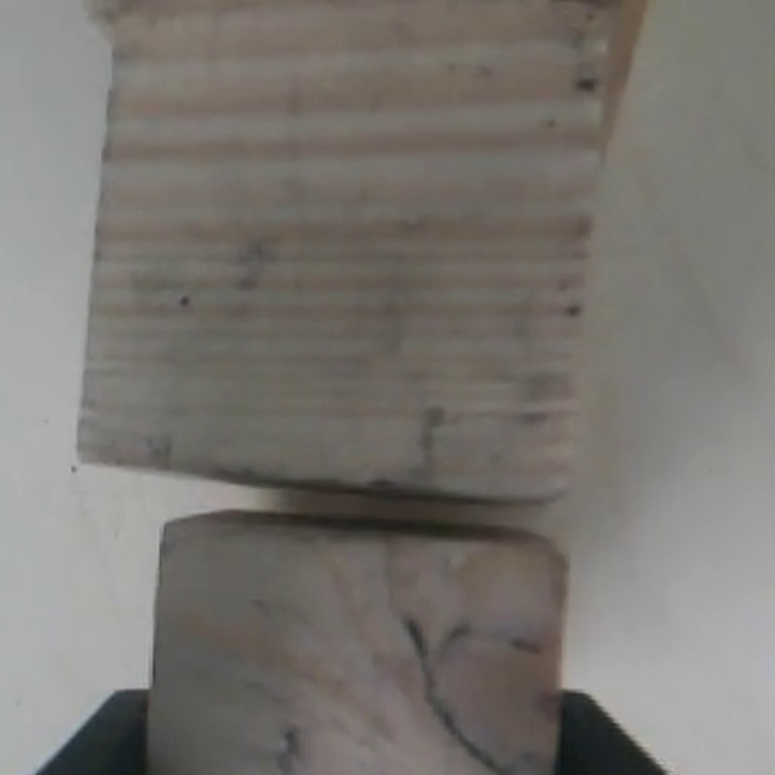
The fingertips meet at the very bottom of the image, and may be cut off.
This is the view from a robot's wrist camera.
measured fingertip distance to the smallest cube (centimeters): 2.7
